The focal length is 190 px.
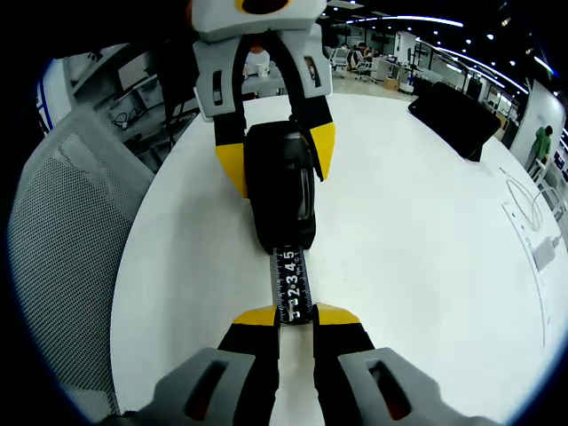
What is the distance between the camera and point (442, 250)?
143 millimetres

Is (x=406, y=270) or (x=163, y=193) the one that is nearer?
(x=406, y=270)

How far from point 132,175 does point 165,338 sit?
9.70 inches

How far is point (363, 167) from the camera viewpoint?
22.1cm

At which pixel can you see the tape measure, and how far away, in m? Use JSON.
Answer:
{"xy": [282, 183], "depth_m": 0.114}

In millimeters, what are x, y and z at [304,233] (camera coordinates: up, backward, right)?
(-11, -135, 10)

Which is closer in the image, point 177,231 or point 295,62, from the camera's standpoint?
point 295,62

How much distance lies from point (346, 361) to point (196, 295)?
0.128 metres

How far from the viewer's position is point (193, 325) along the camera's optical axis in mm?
117

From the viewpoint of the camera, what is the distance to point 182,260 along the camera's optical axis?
0.501ft

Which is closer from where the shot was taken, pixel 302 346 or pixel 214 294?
pixel 302 346

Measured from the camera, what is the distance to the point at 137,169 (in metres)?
0.221

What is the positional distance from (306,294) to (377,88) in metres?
4.632

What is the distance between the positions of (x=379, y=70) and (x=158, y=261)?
5.411m

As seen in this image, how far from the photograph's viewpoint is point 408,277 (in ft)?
0.436

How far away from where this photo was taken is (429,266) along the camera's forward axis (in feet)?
0.445

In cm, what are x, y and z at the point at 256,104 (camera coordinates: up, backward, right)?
(27.9, -39.5, -8.4)

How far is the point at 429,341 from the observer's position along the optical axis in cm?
9.5
